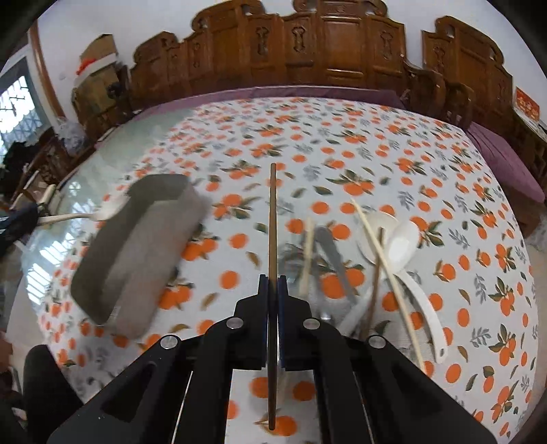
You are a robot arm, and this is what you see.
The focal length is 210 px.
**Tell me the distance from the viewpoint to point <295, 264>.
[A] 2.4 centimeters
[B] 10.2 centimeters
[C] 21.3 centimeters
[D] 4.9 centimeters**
C

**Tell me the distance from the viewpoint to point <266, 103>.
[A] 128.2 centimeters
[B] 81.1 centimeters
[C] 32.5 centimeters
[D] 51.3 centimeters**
D

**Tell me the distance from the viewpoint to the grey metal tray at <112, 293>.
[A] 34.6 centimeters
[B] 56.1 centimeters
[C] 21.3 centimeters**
C

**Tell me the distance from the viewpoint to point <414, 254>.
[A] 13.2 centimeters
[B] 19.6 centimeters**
B

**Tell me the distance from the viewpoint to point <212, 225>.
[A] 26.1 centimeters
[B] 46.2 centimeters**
A

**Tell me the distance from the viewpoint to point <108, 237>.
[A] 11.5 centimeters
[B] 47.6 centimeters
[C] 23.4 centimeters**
C

